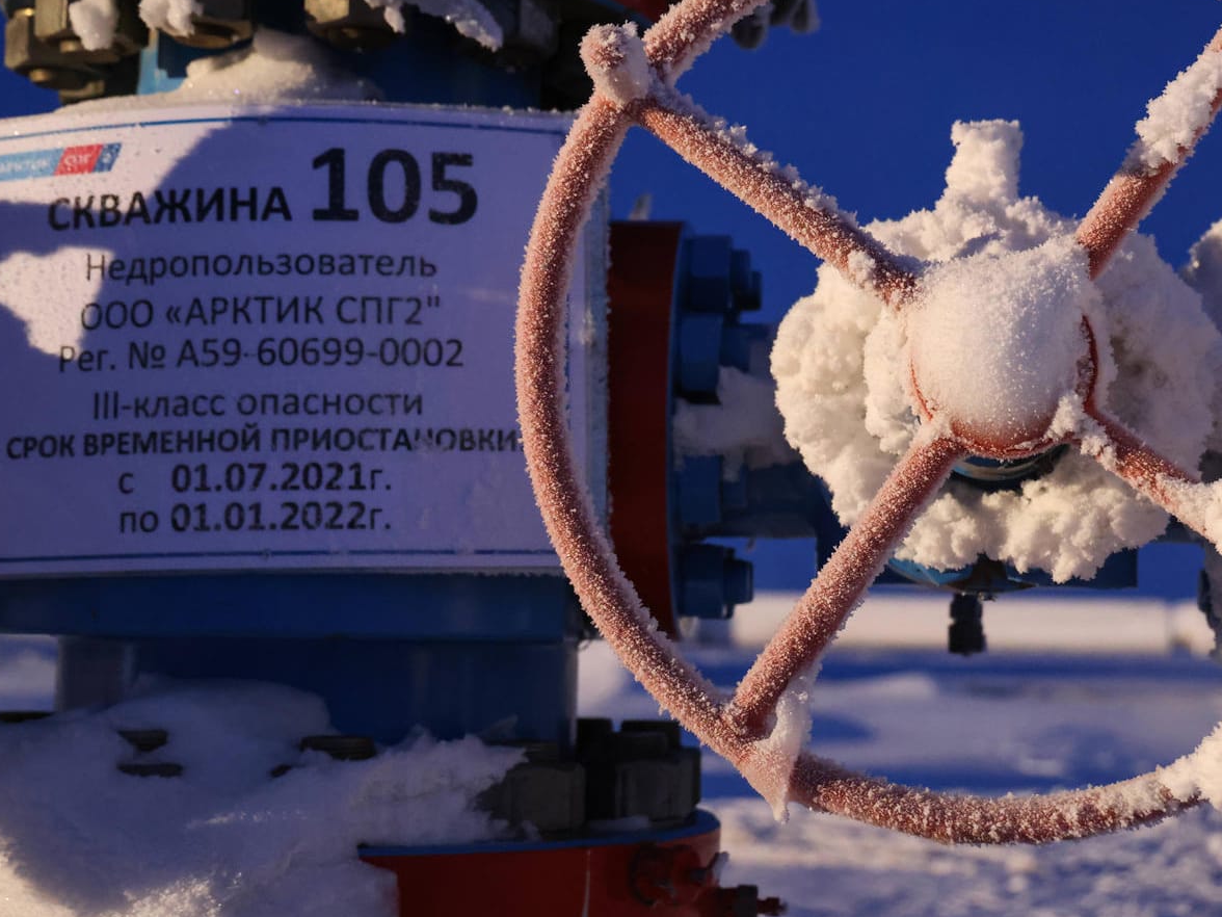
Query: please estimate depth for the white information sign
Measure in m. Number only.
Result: 1.059
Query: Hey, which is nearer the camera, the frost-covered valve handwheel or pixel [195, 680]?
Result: frost-covered valve handwheel
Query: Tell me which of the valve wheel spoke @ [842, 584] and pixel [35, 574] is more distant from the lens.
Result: pixel [35, 574]
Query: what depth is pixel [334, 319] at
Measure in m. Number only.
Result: 1.056
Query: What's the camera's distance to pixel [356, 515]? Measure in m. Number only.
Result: 1.050
